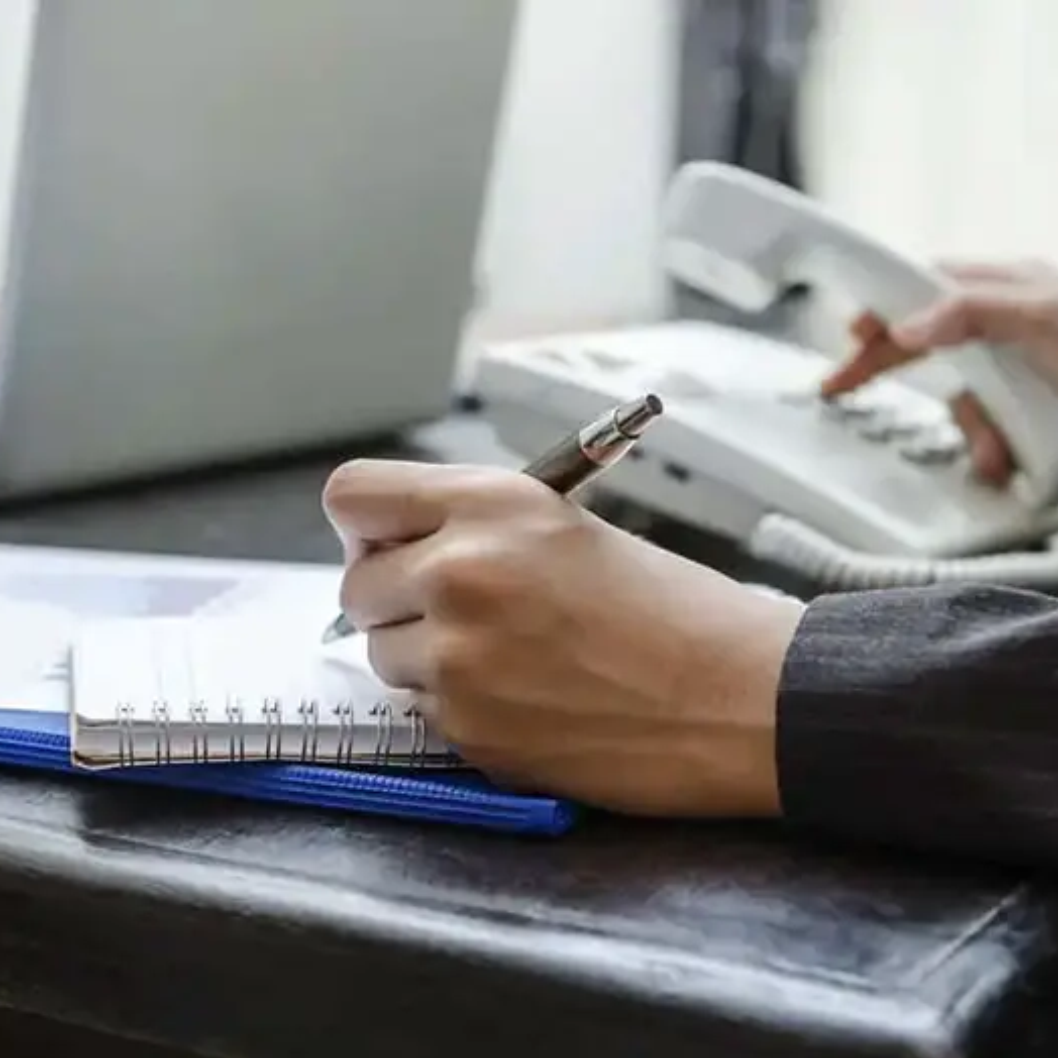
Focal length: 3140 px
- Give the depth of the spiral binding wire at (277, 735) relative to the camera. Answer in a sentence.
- It's 86.4 cm away.
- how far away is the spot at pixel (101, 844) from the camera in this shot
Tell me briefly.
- Somewhere near 82.5 cm.
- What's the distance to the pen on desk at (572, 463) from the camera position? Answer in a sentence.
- I'd estimate 89.4 cm.
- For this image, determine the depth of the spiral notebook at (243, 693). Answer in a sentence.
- It's roughly 87.8 cm from the lens.
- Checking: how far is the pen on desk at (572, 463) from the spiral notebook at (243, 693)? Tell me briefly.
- Around 11.4 cm, point to point.
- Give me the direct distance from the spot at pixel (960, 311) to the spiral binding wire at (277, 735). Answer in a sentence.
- I'd say 47.0 cm.
